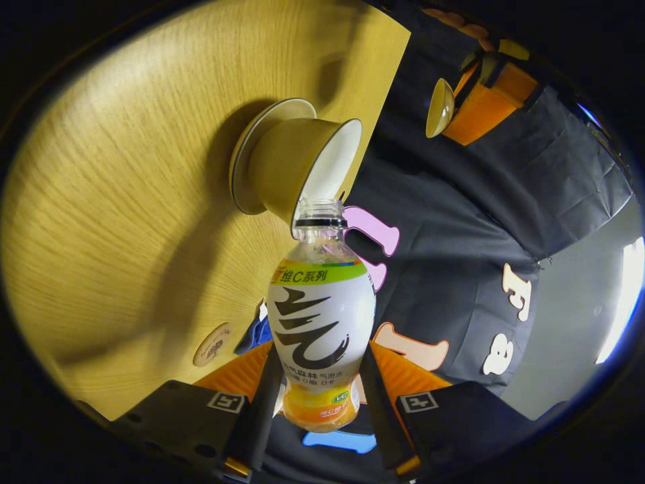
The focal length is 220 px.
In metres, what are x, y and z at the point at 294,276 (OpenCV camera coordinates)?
(-0.014, 0.019, 0.103)

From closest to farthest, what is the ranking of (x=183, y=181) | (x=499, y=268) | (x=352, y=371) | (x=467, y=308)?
(x=183, y=181) → (x=352, y=371) → (x=467, y=308) → (x=499, y=268)

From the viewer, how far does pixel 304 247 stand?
0.12 meters

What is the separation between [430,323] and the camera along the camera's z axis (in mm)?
675

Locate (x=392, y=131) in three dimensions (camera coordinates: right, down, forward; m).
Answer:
(0.282, -0.513, 0.738)

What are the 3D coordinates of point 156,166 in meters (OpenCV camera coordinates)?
(-0.068, -0.036, 0.063)

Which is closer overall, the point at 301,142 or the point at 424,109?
the point at 301,142

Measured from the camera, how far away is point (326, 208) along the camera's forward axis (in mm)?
120

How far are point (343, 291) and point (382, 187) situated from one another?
894mm

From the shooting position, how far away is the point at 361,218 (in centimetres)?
86.5

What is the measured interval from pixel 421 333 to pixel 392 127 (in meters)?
0.90

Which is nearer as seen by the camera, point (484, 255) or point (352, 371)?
point (352, 371)

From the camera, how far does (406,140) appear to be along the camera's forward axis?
0.75m

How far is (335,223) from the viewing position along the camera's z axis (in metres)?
0.12

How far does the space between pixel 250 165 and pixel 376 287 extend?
732 mm

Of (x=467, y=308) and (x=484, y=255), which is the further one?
(x=484, y=255)

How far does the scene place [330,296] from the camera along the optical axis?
10.0 cm

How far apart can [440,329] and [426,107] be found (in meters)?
0.93

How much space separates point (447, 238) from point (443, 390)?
0.99 metres

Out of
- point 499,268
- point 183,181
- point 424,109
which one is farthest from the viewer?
point 499,268

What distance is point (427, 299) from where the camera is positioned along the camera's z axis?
0.73 meters

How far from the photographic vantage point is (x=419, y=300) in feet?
2.39

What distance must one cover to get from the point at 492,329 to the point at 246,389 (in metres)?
1.07
